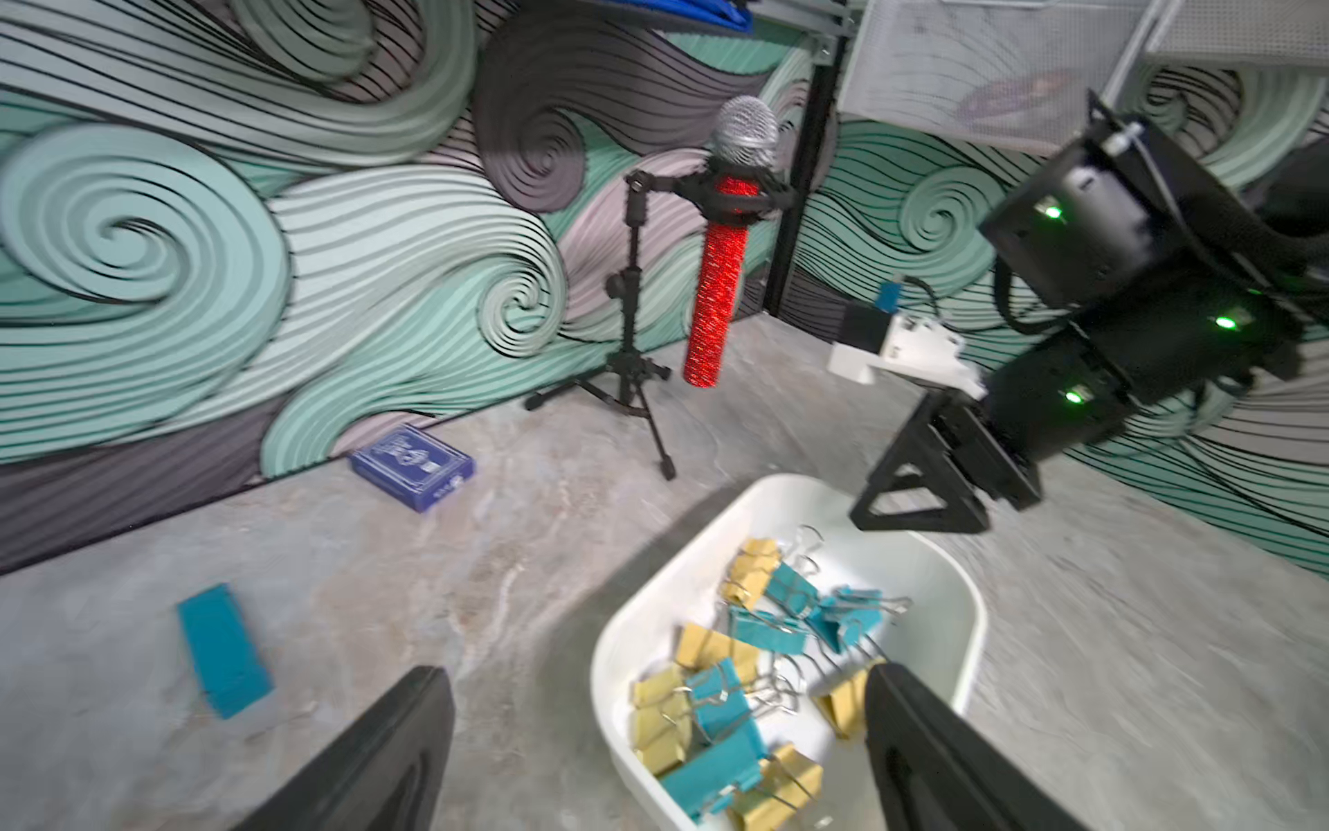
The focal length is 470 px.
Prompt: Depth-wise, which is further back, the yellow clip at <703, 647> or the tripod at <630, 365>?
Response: The tripod is more distant.

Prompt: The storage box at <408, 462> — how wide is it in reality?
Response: It measures about 6.1 cm.

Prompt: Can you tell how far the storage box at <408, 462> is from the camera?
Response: That's 40.9 cm.

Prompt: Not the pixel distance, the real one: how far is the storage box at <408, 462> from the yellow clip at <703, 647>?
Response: 28.9 cm or so.

